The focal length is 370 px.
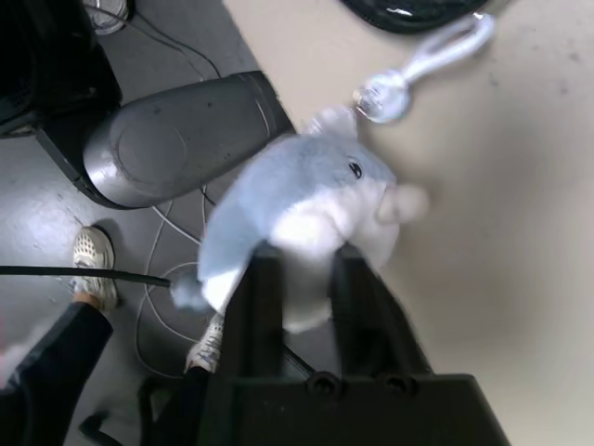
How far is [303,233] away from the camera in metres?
0.12

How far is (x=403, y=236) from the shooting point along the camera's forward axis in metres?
0.22

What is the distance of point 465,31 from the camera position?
0.580ft

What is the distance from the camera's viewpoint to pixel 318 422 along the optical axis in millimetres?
57

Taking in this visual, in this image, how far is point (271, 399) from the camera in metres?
0.06

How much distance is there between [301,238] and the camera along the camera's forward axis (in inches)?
4.90

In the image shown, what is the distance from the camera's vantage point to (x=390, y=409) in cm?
5.9

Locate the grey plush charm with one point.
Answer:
[297,199]
